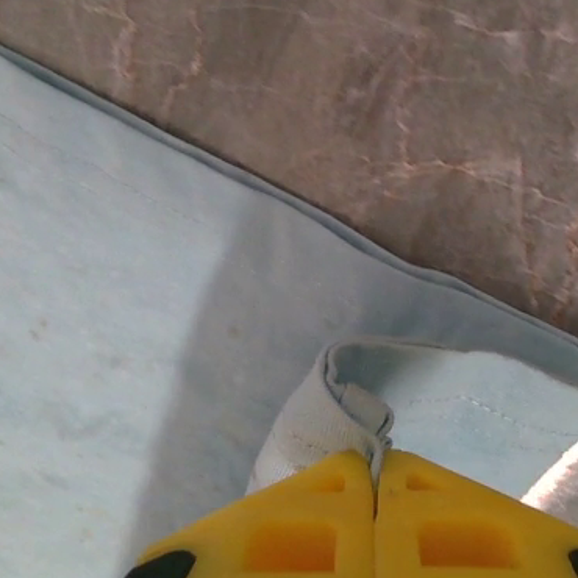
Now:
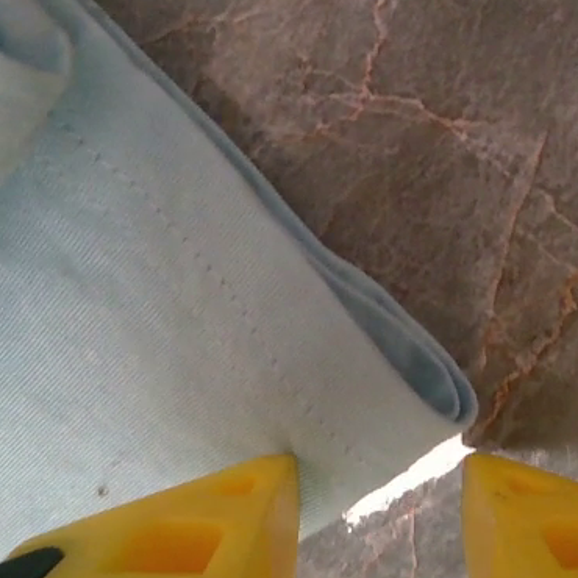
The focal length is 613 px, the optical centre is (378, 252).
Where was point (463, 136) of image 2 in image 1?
[471, 172]
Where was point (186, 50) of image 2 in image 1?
[298, 177]
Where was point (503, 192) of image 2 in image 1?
[508, 196]
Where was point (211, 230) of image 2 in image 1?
[343, 275]
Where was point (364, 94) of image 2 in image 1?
[406, 167]
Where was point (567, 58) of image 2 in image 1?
[516, 108]
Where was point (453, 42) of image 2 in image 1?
[447, 122]
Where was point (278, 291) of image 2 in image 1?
[393, 298]
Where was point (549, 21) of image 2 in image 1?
[497, 92]
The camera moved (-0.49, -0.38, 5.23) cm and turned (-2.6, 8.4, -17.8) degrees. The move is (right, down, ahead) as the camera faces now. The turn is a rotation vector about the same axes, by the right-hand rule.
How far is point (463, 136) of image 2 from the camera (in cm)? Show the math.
In image 1: (471, 172)
Lens distortion: small
With the camera's turn undone = (471, 172) rotated by (2.6, -8.4, 17.8) degrees = (406, 164)
Disparity in x = 406 - 463 = -57 px
Pixels from centre = 406 - 378 = 28 px
Depth = (focal length * move right - pixels from centre * move ahead) / disparity = (613 * (-0.49) - 28 * 5.23) / (-57) = (-300.37 - 146.44) / (-57) = -446.81 / (-57) = 7.8 cm
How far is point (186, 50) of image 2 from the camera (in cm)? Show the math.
In image 1: (298, 177)
Lens distortion: small
With the camera's turn undone = (298, 177) rotated by (2.6, -8.4, 17.8) degrees = (237, 111)
Disparity in y = 111 - 50 = 61 px
Pixels from centre = 111 - 252 = -141 px
Depth = (focal length * move down - pixels from centre * move ahead) / disparity = (613 * (-0.38) - (-141) * 5.23) / 61 = (-232.94 - (-737.43)) / 61 = 504.49 / 61 = 8.3 cm
